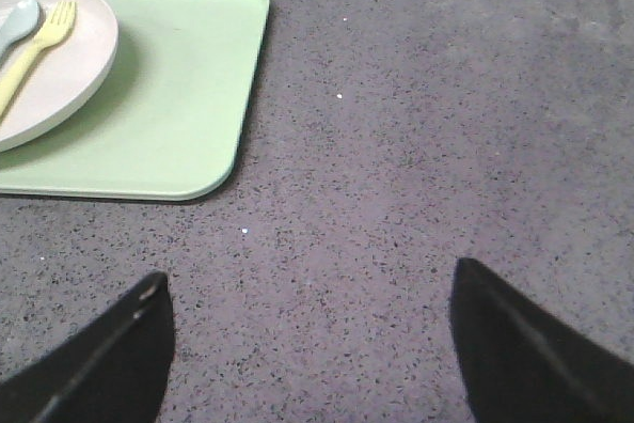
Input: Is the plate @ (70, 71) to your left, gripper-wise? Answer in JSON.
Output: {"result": true}
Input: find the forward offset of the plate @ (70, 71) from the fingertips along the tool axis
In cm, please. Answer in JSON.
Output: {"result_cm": 34.3}
